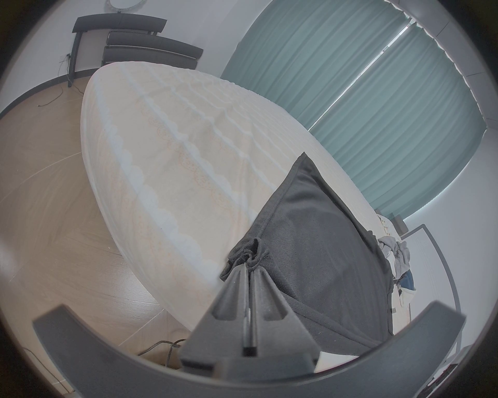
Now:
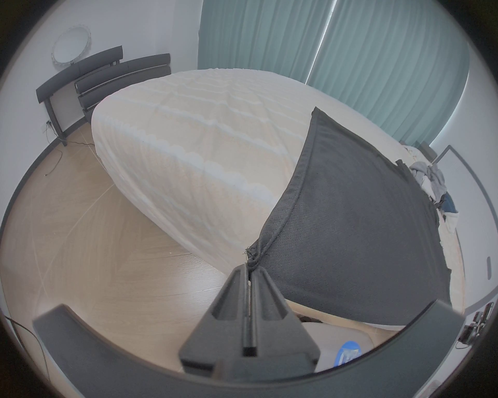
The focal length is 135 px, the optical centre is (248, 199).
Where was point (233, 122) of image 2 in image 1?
[205, 146]
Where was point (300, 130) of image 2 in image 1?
[277, 179]
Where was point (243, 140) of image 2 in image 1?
[203, 173]
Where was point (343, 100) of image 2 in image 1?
[336, 157]
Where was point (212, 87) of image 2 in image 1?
[213, 99]
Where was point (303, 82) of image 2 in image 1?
[307, 127]
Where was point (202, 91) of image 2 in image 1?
[200, 98]
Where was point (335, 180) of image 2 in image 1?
[289, 255]
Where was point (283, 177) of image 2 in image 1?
[225, 237]
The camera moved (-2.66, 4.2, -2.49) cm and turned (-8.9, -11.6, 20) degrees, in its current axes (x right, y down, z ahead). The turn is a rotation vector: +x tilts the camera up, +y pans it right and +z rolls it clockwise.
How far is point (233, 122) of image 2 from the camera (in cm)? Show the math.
In image 1: (205, 146)
Lens distortion: too large to triangulate
Estimated depth: about 19.9 cm
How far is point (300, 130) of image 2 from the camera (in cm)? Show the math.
In image 1: (277, 179)
Lens distortion: too large to triangulate
Estimated depth: about 23.3 cm
